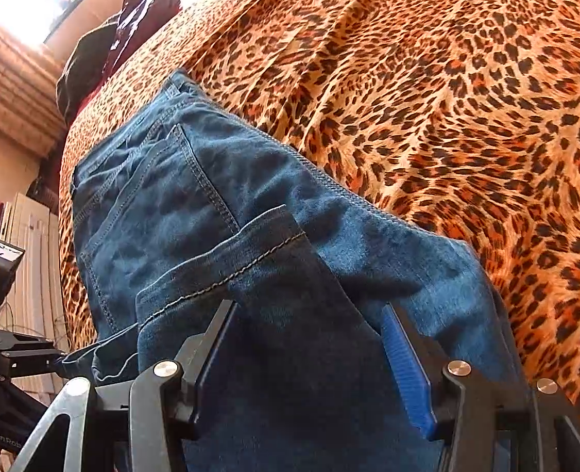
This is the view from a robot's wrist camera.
Input: Which is nearer in depth, the bedspread at pixel column 482, row 77 or pixel column 561, row 208?
Output: pixel column 561, row 208
Input: I want the one farther from the camera, pixel column 533, row 376 or pixel column 129, row 214.
Output: pixel column 129, row 214
Input: Find which of pixel column 487, row 33 and pixel column 492, row 145 lies farther from the camera.
Output: pixel column 487, row 33
Input: distance camera pixel column 333, row 304
No need to be exact.
Output: 14 centimetres
Input: What is the depth value of pixel column 350, row 246? No need to be exact.
Output: 16 centimetres
